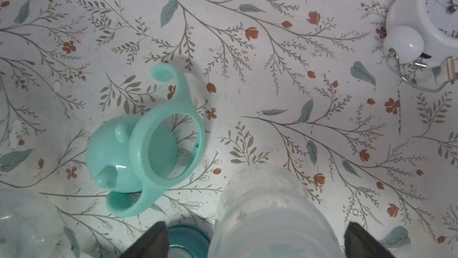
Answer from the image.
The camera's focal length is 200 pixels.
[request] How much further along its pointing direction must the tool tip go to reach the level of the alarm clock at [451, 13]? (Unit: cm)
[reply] Approximately 16.0 cm.
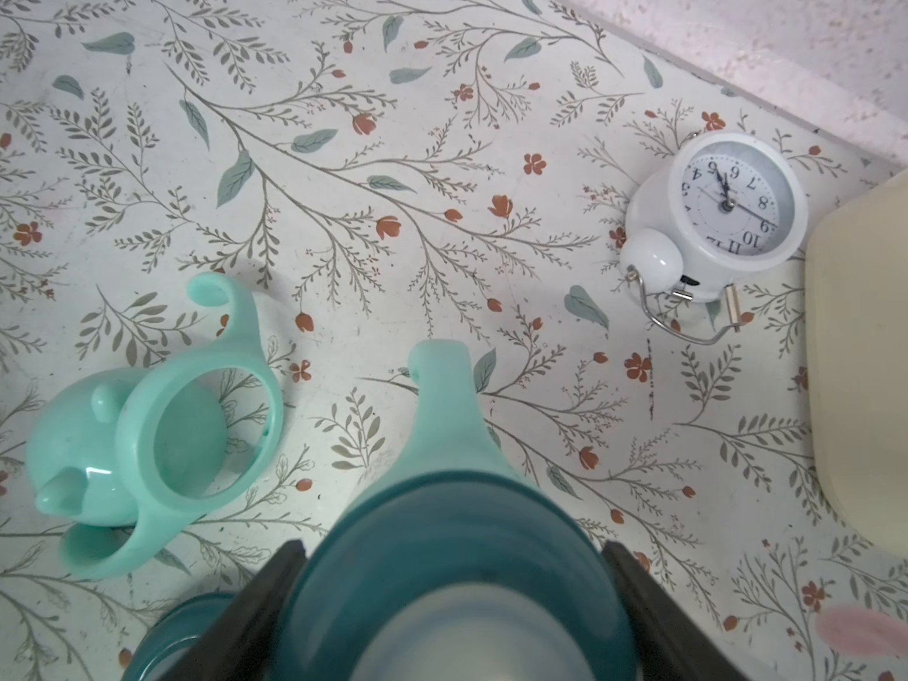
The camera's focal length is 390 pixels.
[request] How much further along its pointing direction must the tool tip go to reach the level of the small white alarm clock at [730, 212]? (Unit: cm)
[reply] Approximately 17.5 cm.
